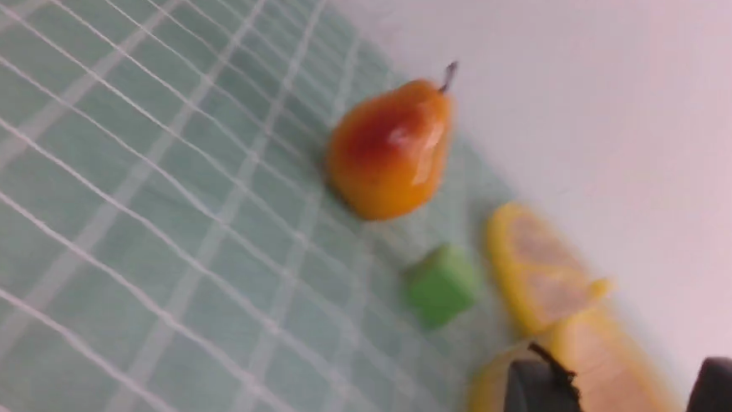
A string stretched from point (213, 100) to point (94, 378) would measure 224 mm.
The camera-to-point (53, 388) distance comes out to 238 mm.
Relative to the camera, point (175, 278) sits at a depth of 313 mm.
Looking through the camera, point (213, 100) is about 440 mm away.
